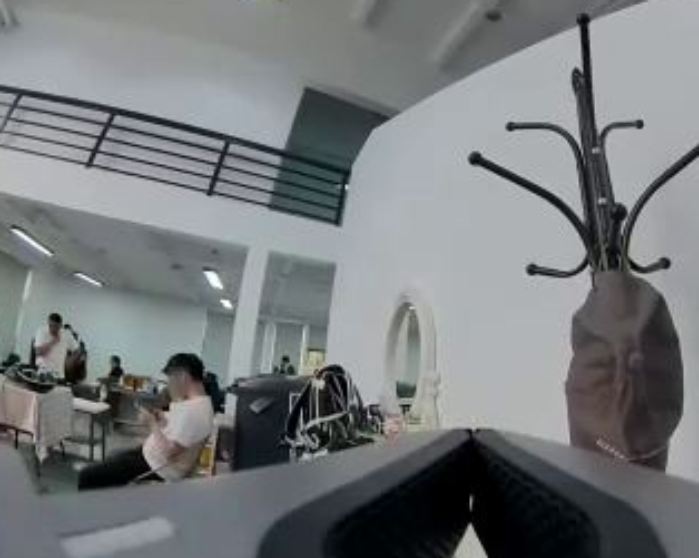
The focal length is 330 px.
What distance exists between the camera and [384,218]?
8.460 feet

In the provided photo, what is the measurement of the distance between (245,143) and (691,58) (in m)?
4.744

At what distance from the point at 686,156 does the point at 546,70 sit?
950 mm

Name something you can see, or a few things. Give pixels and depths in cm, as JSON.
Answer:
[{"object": "cap", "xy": [624, 367], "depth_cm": 22.4}]

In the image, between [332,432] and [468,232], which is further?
[332,432]

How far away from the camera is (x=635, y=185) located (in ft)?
1.829

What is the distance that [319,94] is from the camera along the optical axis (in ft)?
16.901

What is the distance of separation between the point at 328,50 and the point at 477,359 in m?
5.702

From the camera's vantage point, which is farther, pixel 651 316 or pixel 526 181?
pixel 526 181

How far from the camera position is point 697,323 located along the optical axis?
0.380 metres

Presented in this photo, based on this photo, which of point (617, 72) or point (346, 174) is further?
point (346, 174)

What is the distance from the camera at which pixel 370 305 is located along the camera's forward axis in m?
2.480

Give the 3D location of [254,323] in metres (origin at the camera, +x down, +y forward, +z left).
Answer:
(0.483, 3.875, 1.048)

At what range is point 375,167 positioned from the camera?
10.946 ft

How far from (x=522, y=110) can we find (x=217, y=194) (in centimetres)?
387.2

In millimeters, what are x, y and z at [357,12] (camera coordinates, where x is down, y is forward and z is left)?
(-4310, 4764, 176)

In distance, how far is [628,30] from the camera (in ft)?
1.980

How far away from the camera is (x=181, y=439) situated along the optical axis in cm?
180.3
